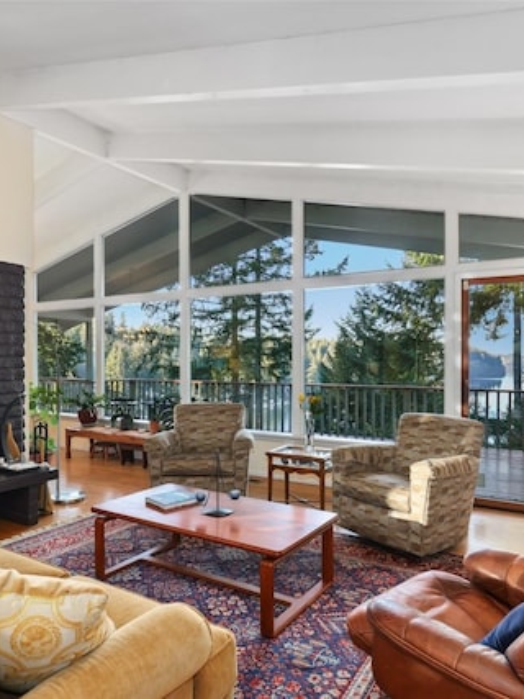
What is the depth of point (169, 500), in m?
3.18
